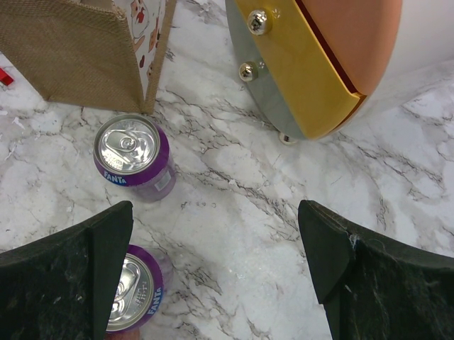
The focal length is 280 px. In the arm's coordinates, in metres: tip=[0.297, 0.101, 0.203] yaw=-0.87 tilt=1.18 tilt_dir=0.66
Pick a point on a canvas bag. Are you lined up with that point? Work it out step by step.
Canvas bag: at (93, 53)
Going straight down, the gripper lands at: (204, 233)
Gap right in the picture ≈ -0.115 m
Gap up in the picture ≈ 0.166 m
Picture right, in the arm's axes = (cos(yaw), sin(yaw)) = (cos(-0.87), sin(-0.87)) = (0.645, -0.764)
Picture up, in the arm's axes = (-sin(yaw), cos(yaw)) = (0.764, 0.645)
Move = gap right × picture right + gap up × picture up = -0.115 × (0.645, -0.764) + 0.166 × (0.764, 0.645) = (0.053, 0.195) m
Target = tip + move = (0.297, 0.101) + (0.053, 0.195) = (0.350, 0.296) m
Length of the move = √(0.053² + 0.195²) = 0.202 m
Lined up (within 0.02 m)? 0.202 ≥ 0.02, so no
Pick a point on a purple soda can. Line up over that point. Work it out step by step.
Purple soda can: at (131, 151)
Going straight down, the gripper lands at: (204, 233)
Gap right in the picture ≈ -0.064 m
Gap up in the picture ≈ 0.057 m
Picture right, in the arm's axes = (cos(yaw), sin(yaw)) = (cos(-0.87), sin(-0.87)) = (0.645, -0.764)
Picture up, in the arm's axes = (-sin(yaw), cos(yaw)) = (0.764, 0.645)
Move = gap right × picture right + gap up × picture up = -0.064 × (0.645, -0.764) + 0.057 × (0.764, 0.645) = (0.002, 0.086) m
Target = tip + move = (0.297, 0.101) + (0.002, 0.086) = (0.299, 0.187) m
Length of the move = √(0.002² + 0.086²) = 0.086 m
Lined up before the move (within 0.02 m)? 0.086 ≥ 0.02, so no
